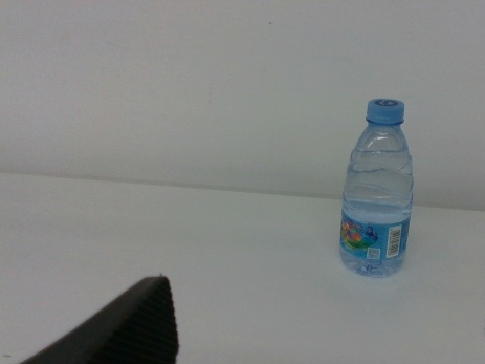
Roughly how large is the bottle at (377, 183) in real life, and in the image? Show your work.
Physical span ≈ 17.3 cm
Edge pixels: (372, 276), (383, 99)
Apparent span = √((383 - 372)² + (276 - 99)²) = 177 px
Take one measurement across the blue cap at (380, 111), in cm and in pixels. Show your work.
Physical span ≈ 3.4 cm
Edge pixels: (367, 111), (403, 111)
Apparent span = 403 - 367 = 36 px
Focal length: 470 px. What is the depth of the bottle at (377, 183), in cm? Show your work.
Distance = focal length · physical span / apparent span = 470 · 17.3 / 177 = 45.9 cm
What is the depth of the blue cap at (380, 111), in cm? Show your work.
Distance = focal length · physical span / apparent span = 470 · 3.4 / 36 = 44.4 cm
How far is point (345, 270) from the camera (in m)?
0.487
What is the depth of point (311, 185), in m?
0.688
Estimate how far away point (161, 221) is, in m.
0.551
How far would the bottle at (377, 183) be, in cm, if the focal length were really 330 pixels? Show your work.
Distance = focal length · physical span / apparent span = 330 · 17.3 / 177 = 32.3 cm
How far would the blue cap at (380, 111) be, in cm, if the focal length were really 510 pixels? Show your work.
Distance = focal length · physical span / apparent span = 510 · 3.4 / 36 = 48.2 cm
